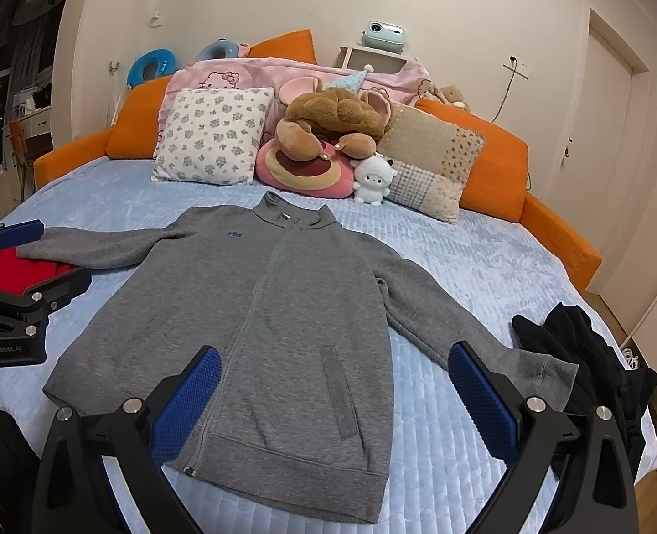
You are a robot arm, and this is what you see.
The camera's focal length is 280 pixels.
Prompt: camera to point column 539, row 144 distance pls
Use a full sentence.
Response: The camera is separated from point column 539, row 144 by 111.5 cm.

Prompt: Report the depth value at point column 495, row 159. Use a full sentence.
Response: Relative to the camera, point column 495, row 159 sits at a depth of 92.4 cm.

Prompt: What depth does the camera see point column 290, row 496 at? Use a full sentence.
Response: Point column 290, row 496 is at a depth of 22.3 cm.

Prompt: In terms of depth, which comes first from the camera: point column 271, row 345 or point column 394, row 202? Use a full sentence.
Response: From the camera's viewpoint, the closer of point column 271, row 345 and point column 394, row 202 is point column 271, row 345.

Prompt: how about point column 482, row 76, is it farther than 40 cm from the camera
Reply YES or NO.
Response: YES

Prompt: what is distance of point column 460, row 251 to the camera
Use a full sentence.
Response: From where the picture was taken, point column 460, row 251 is about 74.7 cm away.

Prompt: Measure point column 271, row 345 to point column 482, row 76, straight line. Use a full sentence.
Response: Point column 271, row 345 and point column 482, row 76 sit about 144.9 cm from each other.

